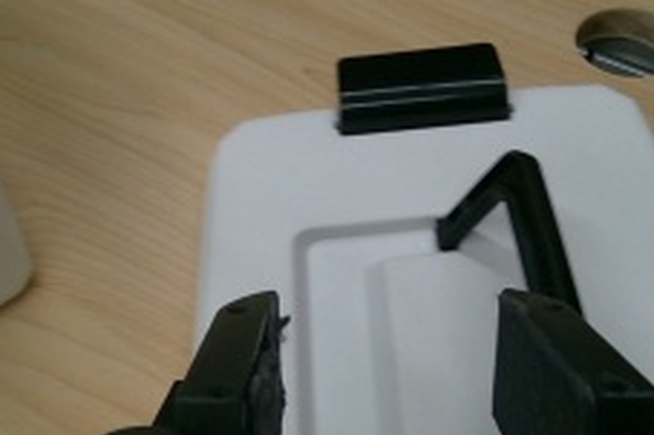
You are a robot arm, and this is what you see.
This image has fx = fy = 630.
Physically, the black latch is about 6.5 centimetres in length.
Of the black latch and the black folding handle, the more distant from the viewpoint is the black latch.
